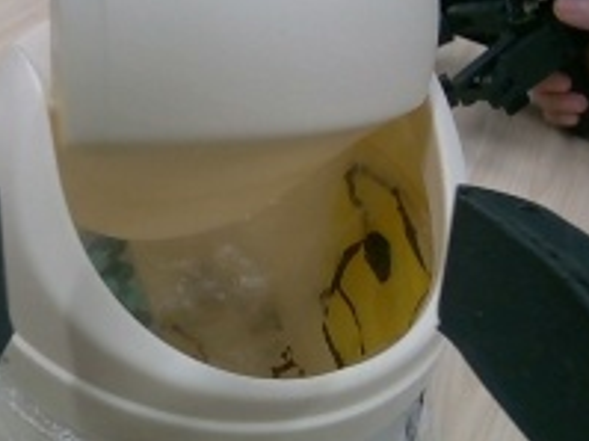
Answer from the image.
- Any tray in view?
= Nope
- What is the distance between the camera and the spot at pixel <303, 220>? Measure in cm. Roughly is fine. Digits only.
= 23
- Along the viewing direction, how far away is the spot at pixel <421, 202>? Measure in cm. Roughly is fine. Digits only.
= 19
